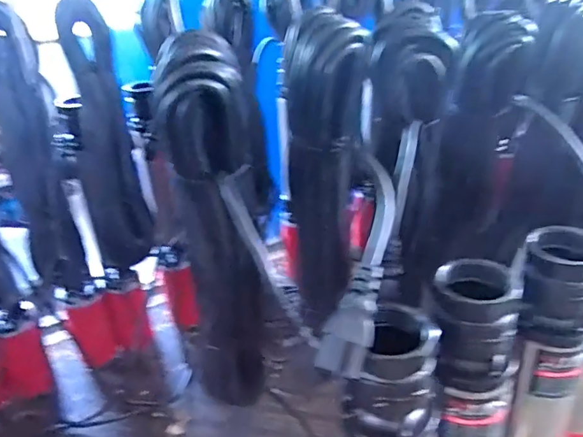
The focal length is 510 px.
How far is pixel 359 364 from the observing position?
278 millimetres

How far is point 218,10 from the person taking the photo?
2.299 feet

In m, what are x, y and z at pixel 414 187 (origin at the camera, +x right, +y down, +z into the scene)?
(0.114, -0.029, 0.467)

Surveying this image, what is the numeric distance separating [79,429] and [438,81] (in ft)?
2.713

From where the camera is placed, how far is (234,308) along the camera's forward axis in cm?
43.5

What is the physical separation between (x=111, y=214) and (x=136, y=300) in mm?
230

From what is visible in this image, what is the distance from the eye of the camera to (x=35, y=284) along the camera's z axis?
910 millimetres

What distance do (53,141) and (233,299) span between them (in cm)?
37.4

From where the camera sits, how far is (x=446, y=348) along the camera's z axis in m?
0.375

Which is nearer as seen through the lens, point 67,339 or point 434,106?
point 434,106

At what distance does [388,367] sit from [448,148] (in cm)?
32.6

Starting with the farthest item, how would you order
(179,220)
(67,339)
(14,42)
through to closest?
(67,339) → (14,42) → (179,220)

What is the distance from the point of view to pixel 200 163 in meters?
0.346

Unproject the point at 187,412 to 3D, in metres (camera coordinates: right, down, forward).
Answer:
(-0.191, 0.355, 0.924)

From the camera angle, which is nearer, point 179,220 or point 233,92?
point 233,92

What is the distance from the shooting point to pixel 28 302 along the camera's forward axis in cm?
91.5

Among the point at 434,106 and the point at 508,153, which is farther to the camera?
the point at 508,153

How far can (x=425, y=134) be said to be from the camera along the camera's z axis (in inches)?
17.91

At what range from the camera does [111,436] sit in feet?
2.896

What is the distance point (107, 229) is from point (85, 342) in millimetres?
257

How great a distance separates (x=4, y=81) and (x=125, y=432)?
2.015ft

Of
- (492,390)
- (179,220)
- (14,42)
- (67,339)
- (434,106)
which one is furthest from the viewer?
(67,339)

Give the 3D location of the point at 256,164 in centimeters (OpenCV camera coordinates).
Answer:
(-2.6, -4.0, 37.2)
